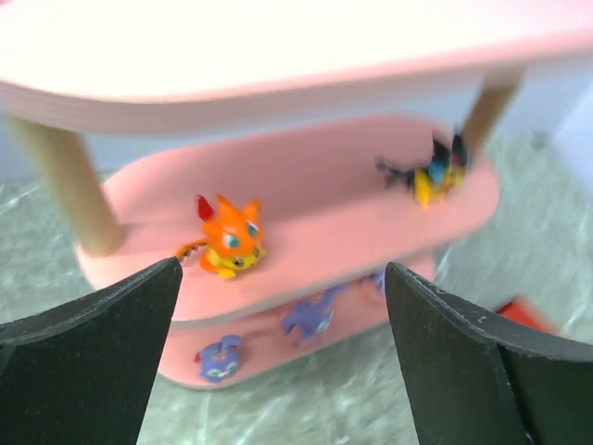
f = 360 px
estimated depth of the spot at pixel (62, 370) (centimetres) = 8
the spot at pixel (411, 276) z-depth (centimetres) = 12
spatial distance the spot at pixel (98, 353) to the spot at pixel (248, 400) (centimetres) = 34
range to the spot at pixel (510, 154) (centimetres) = 73
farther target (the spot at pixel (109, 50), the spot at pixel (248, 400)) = spot at pixel (248, 400)
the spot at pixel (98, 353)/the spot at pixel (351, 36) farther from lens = spot at pixel (351, 36)
